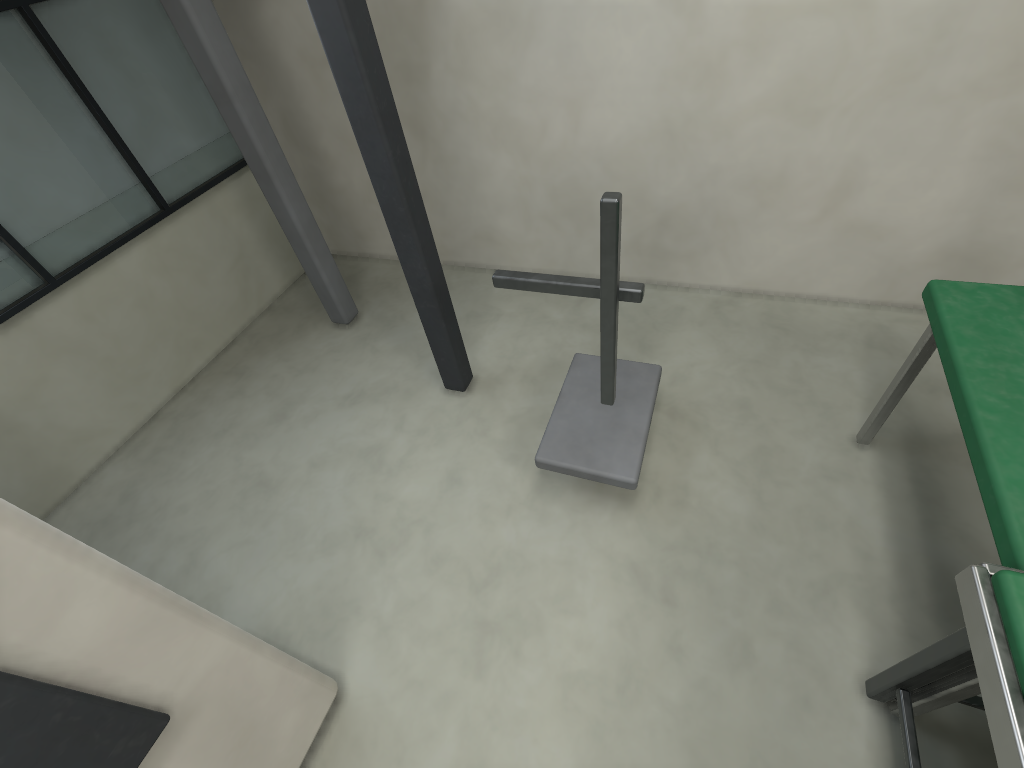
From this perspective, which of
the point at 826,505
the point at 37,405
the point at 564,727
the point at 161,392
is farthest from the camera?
the point at 161,392

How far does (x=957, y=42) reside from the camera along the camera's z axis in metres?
1.903

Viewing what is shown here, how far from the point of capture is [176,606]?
109.8cm

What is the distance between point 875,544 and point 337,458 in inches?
98.21

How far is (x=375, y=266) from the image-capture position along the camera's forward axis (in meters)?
3.855

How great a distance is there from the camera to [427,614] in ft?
6.371

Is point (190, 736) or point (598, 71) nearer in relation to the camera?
point (190, 736)

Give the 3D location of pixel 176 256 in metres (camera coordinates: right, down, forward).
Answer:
(-2.102, -0.799, 2.969)

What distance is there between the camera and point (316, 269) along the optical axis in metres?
3.014

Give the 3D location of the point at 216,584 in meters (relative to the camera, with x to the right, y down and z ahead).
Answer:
(-1.347, 0.914, 2.159)

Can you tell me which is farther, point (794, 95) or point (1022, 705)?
point (794, 95)

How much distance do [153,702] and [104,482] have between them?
2182mm

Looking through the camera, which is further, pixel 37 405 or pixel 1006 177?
pixel 37 405

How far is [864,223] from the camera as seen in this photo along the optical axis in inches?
98.13

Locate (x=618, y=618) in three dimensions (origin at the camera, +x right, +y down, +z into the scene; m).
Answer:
(0.412, 0.907, 1.833)

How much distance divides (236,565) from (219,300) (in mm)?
1935

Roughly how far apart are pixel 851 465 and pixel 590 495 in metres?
1.172

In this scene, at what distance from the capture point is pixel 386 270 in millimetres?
3790

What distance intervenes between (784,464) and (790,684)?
912 millimetres

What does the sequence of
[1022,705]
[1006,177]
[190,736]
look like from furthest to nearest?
[1006,177]
[190,736]
[1022,705]

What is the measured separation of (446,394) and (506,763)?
5.684 feet

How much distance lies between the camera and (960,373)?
4.712 ft

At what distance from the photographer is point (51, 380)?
2483 mm
